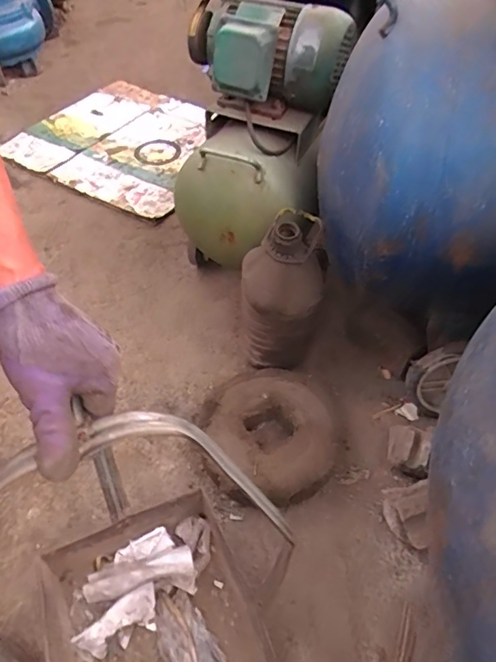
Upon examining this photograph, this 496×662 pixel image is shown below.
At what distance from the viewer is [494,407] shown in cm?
39.4

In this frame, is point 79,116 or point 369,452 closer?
point 369,452

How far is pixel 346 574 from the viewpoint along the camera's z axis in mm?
760

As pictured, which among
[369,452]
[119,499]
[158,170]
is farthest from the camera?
[158,170]

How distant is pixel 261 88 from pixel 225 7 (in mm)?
180

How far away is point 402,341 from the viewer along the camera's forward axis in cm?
98.8

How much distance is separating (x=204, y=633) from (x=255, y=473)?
23.0 centimetres

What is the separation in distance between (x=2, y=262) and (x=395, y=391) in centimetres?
81.6

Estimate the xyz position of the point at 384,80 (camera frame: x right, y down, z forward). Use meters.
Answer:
(0.186, -0.342, 0.667)

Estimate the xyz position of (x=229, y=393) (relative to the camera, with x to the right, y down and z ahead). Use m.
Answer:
(-0.034, 0.118, 0.929)

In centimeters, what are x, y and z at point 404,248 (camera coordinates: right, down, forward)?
(20.9, -11.0, 65.2)

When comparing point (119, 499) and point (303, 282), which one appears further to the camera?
point (303, 282)

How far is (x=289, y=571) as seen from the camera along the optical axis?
0.750 meters

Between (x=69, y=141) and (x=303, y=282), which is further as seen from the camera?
(x=69, y=141)

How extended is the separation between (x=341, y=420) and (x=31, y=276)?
74.5 centimetres

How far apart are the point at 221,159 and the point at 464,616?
72.6 centimetres

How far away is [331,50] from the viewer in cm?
82.9

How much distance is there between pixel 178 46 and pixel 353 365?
2.120 m

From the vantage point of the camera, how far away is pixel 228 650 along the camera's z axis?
64.4 cm

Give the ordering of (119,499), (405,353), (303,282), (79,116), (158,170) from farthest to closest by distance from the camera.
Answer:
(79,116) → (158,170) → (405,353) → (303,282) → (119,499)

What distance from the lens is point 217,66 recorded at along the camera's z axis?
0.816 metres

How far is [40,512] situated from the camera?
2.678ft

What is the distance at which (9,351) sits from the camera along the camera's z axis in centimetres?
33.5
